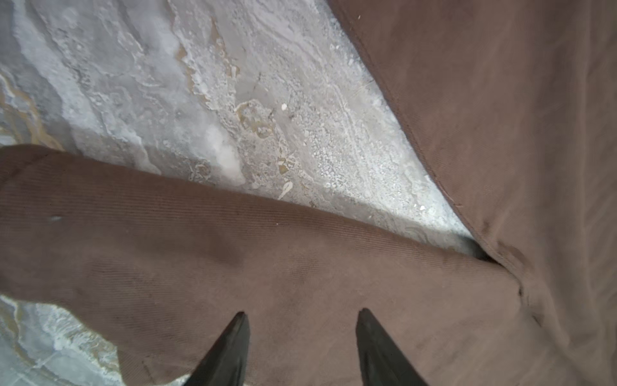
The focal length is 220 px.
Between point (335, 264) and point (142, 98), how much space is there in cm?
13.7

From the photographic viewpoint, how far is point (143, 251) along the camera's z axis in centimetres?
10.7

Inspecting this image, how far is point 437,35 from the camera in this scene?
0.459 ft

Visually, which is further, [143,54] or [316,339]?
[316,339]

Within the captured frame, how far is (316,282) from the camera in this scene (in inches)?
5.59

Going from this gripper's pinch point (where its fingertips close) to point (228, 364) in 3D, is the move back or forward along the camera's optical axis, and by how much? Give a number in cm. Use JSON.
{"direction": "back", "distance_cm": 2.5}

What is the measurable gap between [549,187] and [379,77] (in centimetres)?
20.3

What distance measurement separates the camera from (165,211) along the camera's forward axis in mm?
104

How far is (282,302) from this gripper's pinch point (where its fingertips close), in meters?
0.047

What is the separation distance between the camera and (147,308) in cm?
11.4

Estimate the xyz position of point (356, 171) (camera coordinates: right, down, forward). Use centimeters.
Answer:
(3.7, -1.7, 14.6)

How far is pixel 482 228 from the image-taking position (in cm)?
18.9

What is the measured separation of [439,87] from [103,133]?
20.1 cm

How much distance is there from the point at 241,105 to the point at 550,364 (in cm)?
43.9

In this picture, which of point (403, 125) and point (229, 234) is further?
point (403, 125)

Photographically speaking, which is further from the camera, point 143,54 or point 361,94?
point 361,94

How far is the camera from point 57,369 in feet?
0.398

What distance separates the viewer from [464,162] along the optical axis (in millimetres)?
169

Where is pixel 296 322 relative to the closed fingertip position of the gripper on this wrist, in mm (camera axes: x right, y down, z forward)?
(-3, 26, 51)

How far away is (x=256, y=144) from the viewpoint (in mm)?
125

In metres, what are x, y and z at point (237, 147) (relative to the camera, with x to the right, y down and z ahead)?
(-0.037, -0.028, 0.123)

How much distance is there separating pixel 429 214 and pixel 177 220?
6.88 inches

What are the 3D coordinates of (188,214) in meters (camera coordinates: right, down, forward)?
(-0.056, 0.007, 0.107)

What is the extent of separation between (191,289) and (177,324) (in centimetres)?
2.2

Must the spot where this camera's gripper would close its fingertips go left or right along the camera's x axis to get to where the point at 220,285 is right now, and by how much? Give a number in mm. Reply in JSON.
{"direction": "left", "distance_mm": 45}
